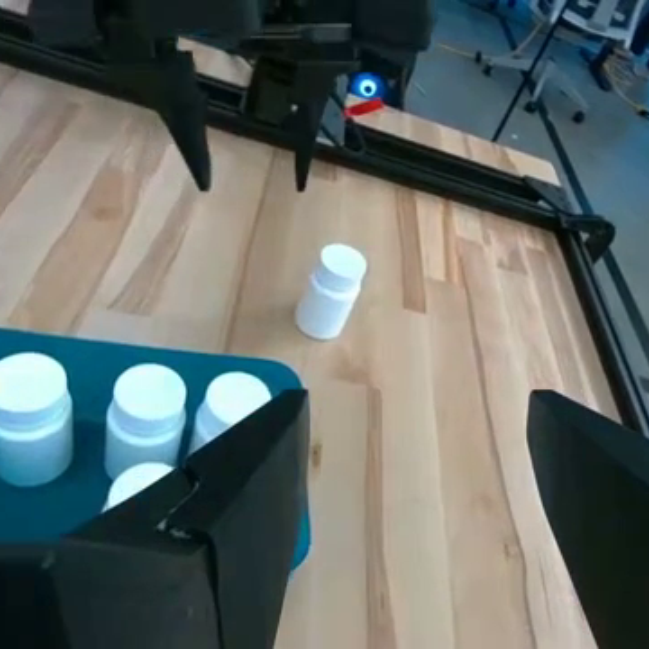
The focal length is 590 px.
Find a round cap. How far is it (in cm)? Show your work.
Location: (26, 379)
Opposite edges: (20, 353), (29, 426)
Span in pixels = √((29 - 20)² + (426 - 353)²) = 74 px
Physical span ≈ 3.8 cm
Distance = focal length × physical span / span in pixels = 590 × 3.8 / 74 = 30.3 cm
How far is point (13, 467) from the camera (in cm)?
30.3
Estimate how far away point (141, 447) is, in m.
0.304
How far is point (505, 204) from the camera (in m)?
0.697
